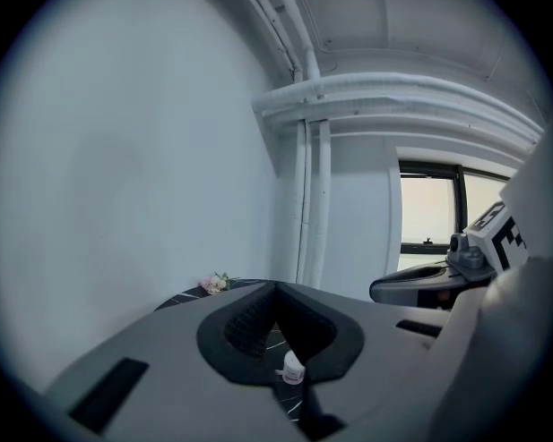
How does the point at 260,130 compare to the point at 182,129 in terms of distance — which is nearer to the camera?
the point at 182,129

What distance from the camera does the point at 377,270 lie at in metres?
1.010

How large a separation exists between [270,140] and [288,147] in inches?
9.59

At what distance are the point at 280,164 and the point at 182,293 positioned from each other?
4.604 ft

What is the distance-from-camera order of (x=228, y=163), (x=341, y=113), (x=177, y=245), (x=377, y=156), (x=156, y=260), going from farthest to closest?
(x=377, y=156)
(x=341, y=113)
(x=228, y=163)
(x=177, y=245)
(x=156, y=260)

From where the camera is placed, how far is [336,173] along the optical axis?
116.9cm

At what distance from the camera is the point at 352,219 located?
43.70 inches

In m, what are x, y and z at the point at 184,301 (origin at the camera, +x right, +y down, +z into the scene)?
(-0.410, 0.362, 0.487)

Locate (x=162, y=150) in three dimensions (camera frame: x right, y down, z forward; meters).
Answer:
(-0.476, -0.293, 0.427)

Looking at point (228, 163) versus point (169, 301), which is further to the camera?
point (228, 163)

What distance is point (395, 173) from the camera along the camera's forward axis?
0.953 m

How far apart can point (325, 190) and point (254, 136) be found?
0.724 meters

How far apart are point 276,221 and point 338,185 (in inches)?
27.44

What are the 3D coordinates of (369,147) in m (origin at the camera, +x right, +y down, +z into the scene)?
(0.886, -0.697, 1.042)

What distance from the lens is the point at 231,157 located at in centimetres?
80.9

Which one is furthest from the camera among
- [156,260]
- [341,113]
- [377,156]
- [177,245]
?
[377,156]

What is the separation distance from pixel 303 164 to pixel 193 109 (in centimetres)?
86.9

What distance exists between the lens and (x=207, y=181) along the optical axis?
0.667m

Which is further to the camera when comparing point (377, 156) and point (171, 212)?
point (377, 156)

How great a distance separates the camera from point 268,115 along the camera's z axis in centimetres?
107.6

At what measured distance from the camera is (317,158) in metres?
1.090

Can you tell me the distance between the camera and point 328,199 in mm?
1009

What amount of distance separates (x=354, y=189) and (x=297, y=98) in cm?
89.9
